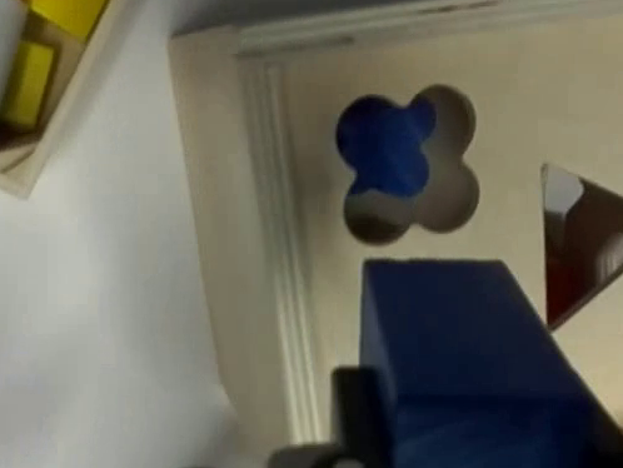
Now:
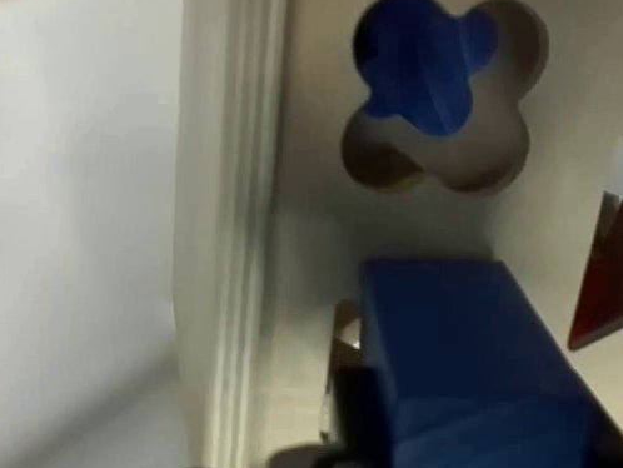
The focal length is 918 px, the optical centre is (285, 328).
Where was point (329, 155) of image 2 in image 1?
[337, 226]
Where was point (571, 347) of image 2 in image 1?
[551, 329]
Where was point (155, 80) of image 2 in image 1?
[171, 208]
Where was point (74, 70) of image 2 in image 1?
[105, 215]
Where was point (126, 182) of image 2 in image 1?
[164, 294]
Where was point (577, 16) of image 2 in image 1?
[489, 88]
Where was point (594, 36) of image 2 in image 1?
[505, 98]
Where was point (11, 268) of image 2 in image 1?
[84, 387]
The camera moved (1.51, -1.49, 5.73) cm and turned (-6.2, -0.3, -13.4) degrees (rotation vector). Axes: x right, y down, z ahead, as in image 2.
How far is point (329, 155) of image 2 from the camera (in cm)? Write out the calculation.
Same point in image 1: (337, 226)
Lens distortion: small
Corrected for the turn = (337, 226) rotated by (6.2, 0.3, 13.4) degrees = (377, 140)
Shift in x = 377 - 329 = 48 px
Pixels from centre = 377 - 285 = 92 px
Depth = (focal length * move right - pixels from centre * move ahead) / shift = (918 * 1.51 - 92 * 5.73) / 48 = (1386.18 - 527.16) / 48 = 859.02 / 48 = 17.9 cm
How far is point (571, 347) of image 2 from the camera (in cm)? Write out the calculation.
Same point in image 1: (551, 329)
Lens distortion: small
Corrected for the turn = (551, 329) rotated by (6.2, 0.3, 13.4) degrees = (561, 293)
Shift in y = 293 - 347 = -54 px
Pixels from centre = 293 - 328 = -35 px
Depth = (focal length * move down - pixels from centre * move ahead) / shift = (918 * (-1.49) - (-35) * 5.73) / (-54) = (-1367.82 - (-200.55)) / (-54) = -1167.27 / (-54) = 21.6 cm
